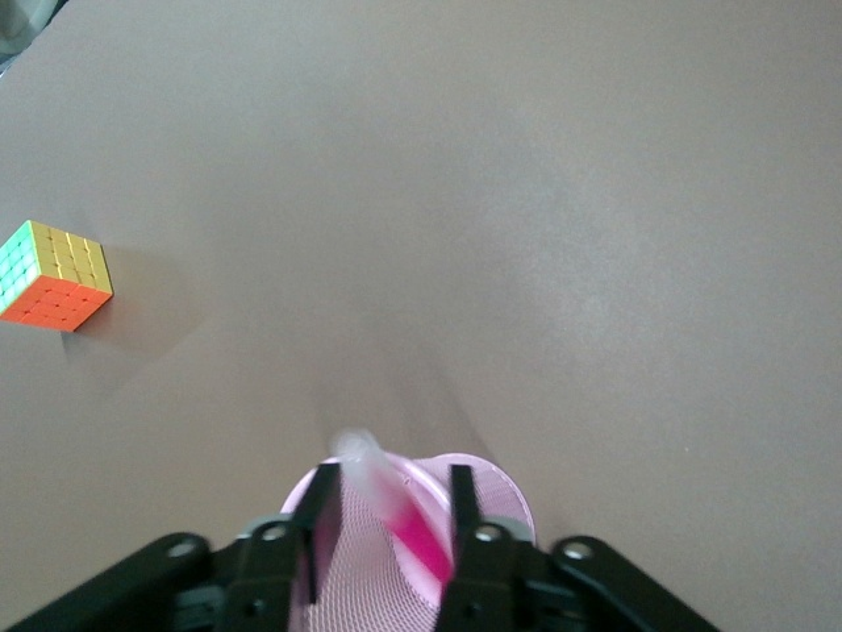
Up/down to aim the fingers at the colour cube (camera frame)	Up.
fingertip line-up move for the pink marker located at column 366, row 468	1.1 centimetres to the left / 0.8 centimetres up.
TCP lateral offset to the colour cube	27.4 centimetres to the left.
